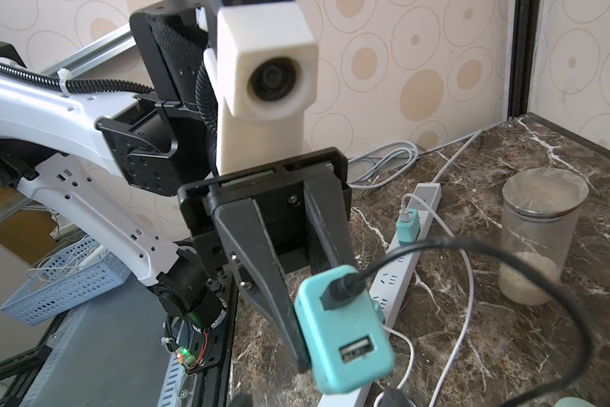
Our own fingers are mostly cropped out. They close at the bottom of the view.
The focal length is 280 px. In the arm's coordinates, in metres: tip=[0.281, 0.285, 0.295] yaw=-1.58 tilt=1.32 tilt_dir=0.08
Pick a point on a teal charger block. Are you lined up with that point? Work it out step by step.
Teal charger block: at (350, 350)
Spot straight below the gripper: below the image
Gap right in the image ≈ 0.013 m
Gap up in the image ≈ 0.015 m
Image right, in the arm's axes = (cos(yaw), sin(yaw)) = (cos(-1.58), sin(-1.58)) = (-0.009, -1.000)
Image up, in the arm's axes = (-sin(yaw), cos(yaw)) = (1.000, -0.009)
Move = gap right * image right + gap up * image up = 0.013 * (-0.009, -1.000) + 0.015 * (1.000, -0.009) = (0.015, -0.013) m
Target = tip + move = (0.281, 0.285) + (0.015, -0.013) = (0.296, 0.272) m
Distance to move = sqrt(0.015^2 + (-0.013)^2) = 0.01985 m
Lined up (within 0.02 m)? 0.01985 < 0.02, so yes
